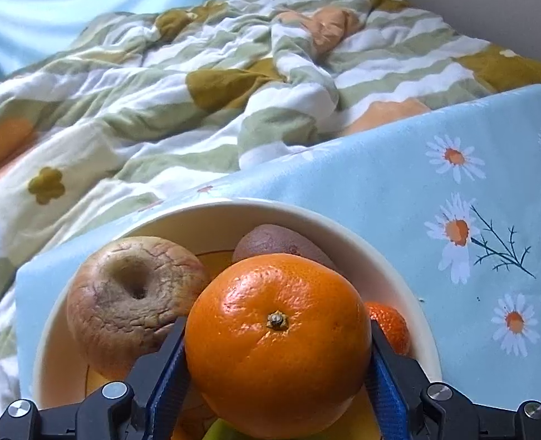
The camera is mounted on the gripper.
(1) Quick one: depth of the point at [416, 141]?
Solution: 26.0 cm
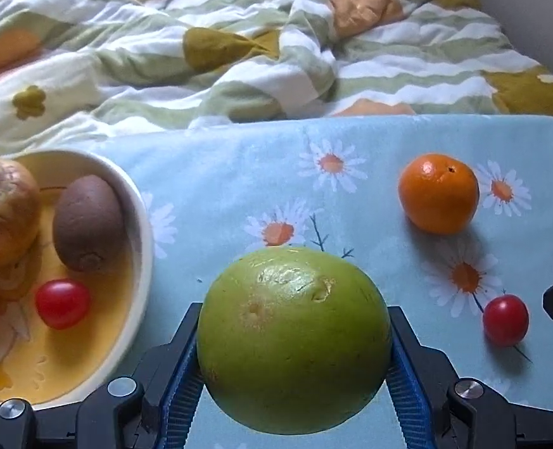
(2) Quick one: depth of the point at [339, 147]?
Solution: 30.5 cm
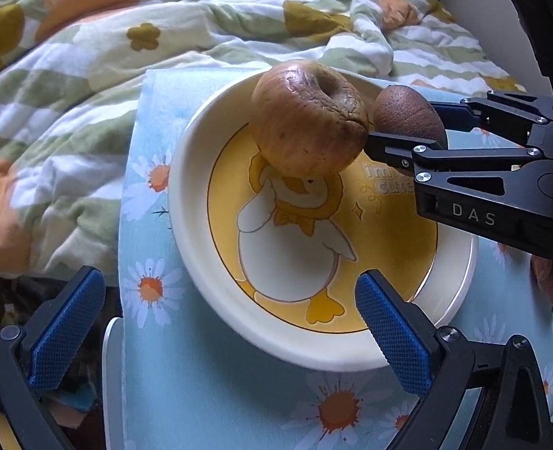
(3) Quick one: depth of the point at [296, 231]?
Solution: 17.8 cm
